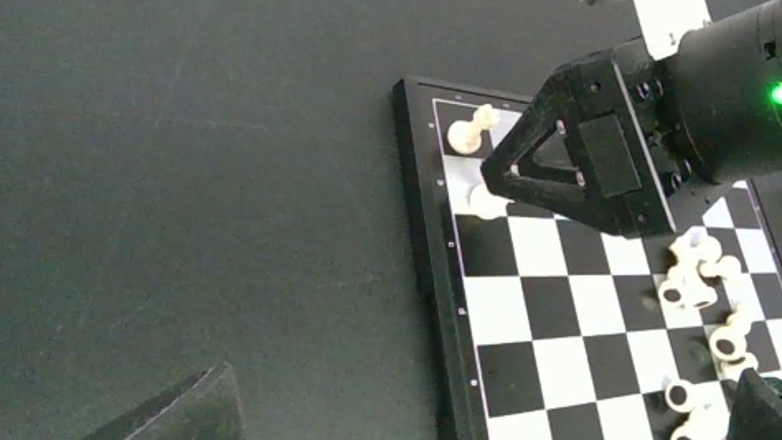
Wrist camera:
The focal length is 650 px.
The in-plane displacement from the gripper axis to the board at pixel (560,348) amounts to 3.3 cm to the right and 13.3 cm down.
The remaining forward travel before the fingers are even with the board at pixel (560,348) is 17.6 cm.
